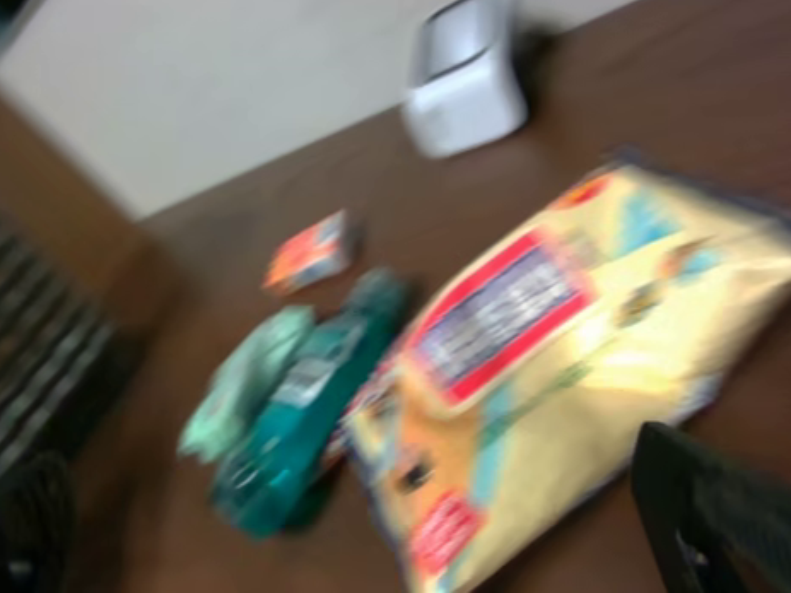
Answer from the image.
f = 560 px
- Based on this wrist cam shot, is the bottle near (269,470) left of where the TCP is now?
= Yes.
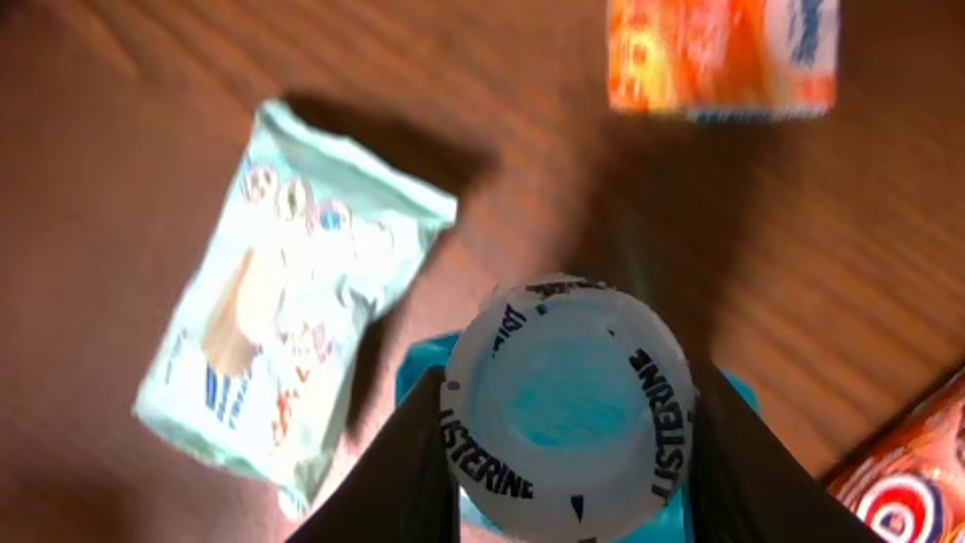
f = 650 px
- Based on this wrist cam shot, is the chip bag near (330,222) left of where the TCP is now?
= Yes.
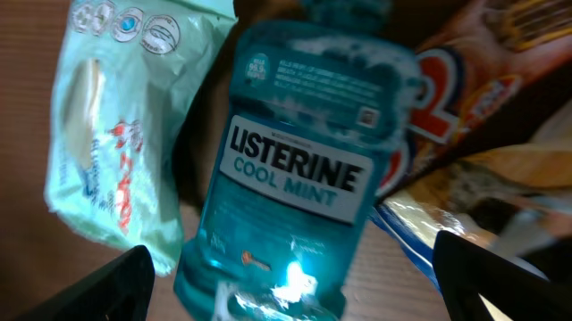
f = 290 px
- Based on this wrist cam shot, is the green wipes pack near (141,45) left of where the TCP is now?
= Yes.
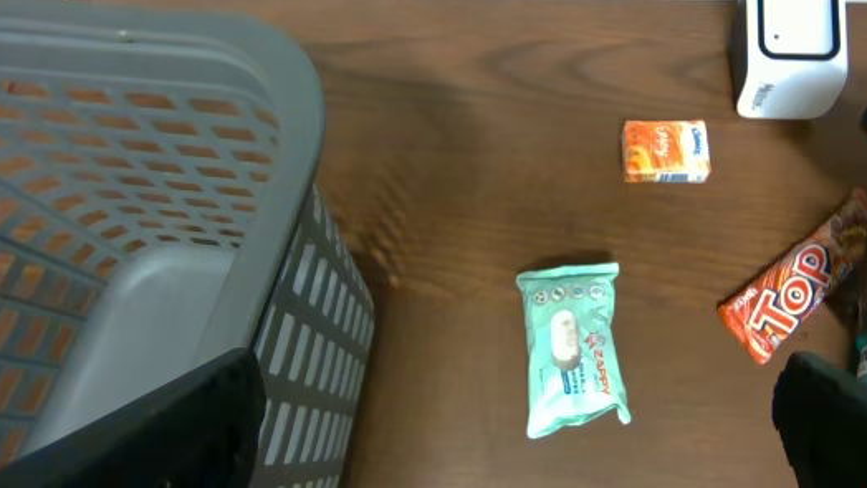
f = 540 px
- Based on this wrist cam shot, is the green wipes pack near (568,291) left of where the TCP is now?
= No.
